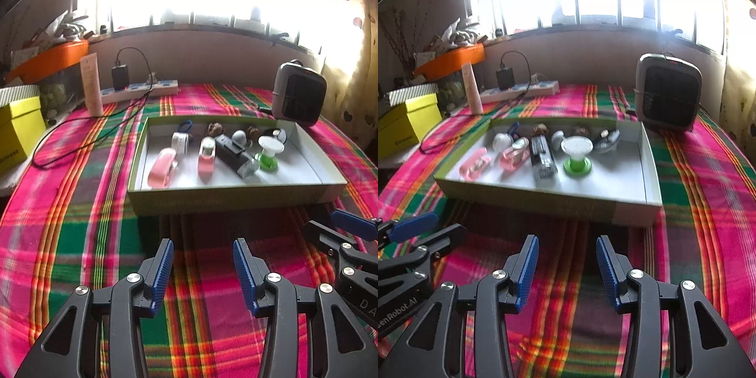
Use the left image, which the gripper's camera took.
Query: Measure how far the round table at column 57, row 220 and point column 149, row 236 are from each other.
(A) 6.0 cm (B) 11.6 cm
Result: (B) 11.6 cm
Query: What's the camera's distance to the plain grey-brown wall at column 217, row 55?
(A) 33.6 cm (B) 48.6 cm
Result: (B) 48.6 cm
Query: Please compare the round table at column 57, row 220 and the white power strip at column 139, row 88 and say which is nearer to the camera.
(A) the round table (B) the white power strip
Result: (A) the round table
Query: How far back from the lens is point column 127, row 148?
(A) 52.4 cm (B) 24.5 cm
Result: (B) 24.5 cm
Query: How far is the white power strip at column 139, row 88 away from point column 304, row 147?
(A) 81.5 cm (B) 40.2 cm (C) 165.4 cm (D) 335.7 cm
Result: (B) 40.2 cm
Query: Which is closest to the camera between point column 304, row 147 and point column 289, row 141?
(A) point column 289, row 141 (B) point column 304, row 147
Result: (B) point column 304, row 147
